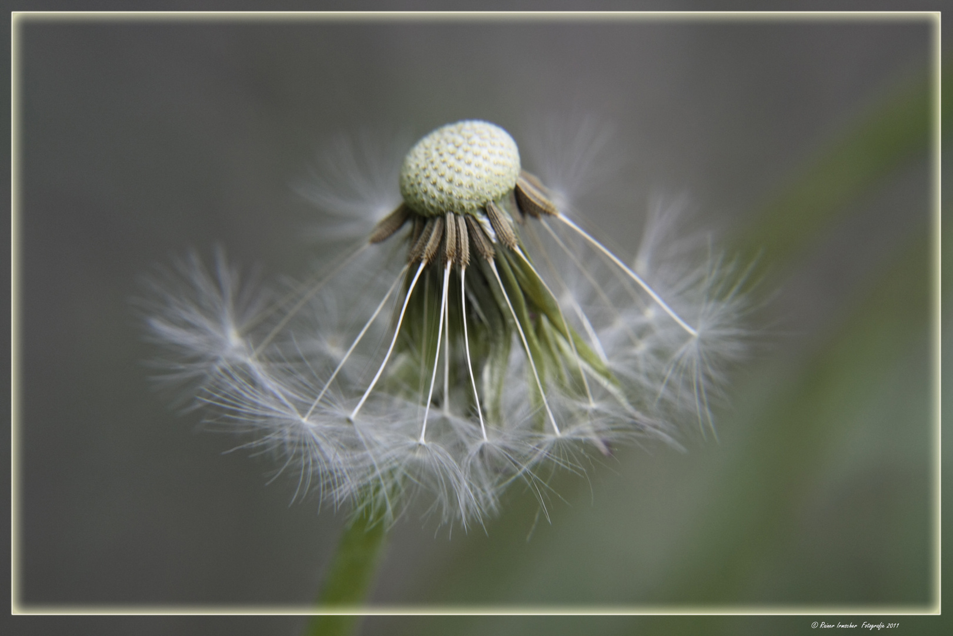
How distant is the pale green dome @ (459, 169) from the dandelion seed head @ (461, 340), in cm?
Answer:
About 1.2 centimetres apart.
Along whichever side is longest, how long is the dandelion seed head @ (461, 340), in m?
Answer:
Probably 0.040 metres.
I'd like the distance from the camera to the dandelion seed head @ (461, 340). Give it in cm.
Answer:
5.9 centimetres from the camera.
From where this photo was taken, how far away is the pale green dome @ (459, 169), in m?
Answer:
Roughly 0.053 metres from the viewpoint.
